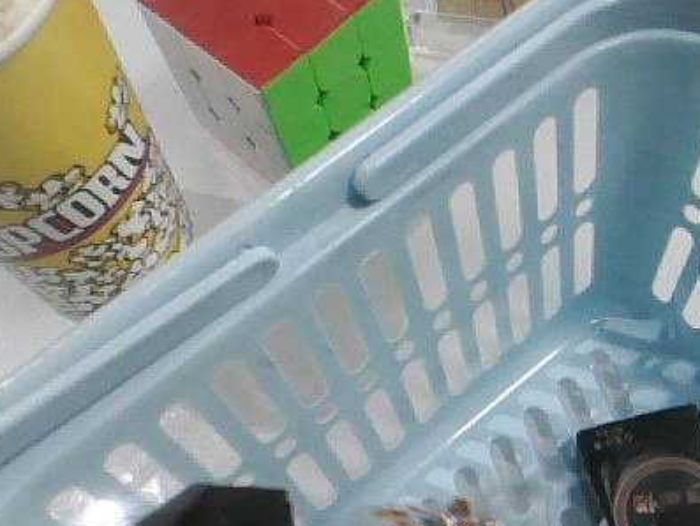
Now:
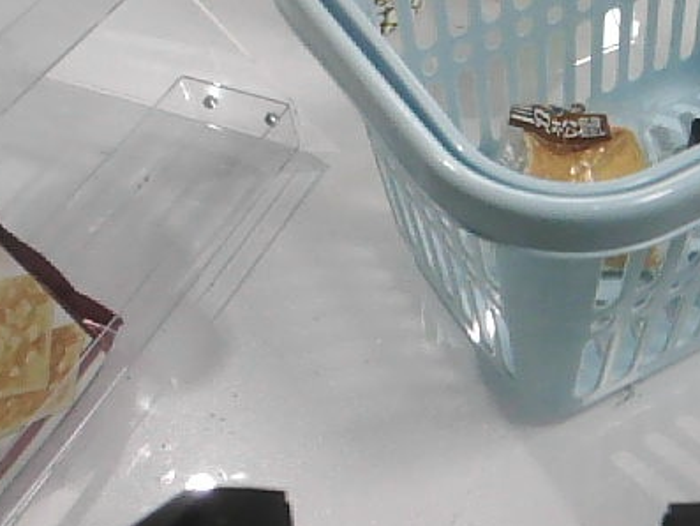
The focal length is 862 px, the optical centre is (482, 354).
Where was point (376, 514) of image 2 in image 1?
out of view
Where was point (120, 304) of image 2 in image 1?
out of view
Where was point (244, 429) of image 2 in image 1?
out of view
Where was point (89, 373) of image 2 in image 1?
out of view
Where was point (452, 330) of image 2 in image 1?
out of view
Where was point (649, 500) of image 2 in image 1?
out of view
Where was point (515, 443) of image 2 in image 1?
out of view
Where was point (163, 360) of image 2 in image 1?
out of view
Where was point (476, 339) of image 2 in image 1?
out of view
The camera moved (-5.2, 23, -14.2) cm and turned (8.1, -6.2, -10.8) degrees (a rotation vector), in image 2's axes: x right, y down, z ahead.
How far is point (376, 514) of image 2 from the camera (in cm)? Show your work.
Match in image 1: out of view, so can't triangulate
Depth by eye ≈ 40.2 cm
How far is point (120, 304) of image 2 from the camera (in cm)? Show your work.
Match in image 1: out of view, so can't triangulate
Depth by eye ≈ 47.8 cm
